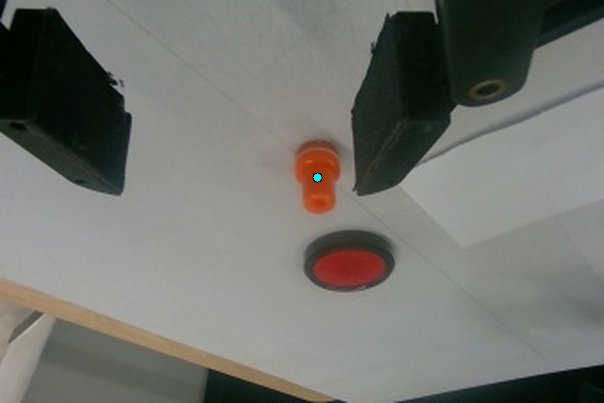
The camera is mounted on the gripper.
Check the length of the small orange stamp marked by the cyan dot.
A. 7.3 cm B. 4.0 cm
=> B.
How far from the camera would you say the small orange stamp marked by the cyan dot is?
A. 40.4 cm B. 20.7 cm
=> B.
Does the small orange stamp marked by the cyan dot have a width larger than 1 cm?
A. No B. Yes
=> B.
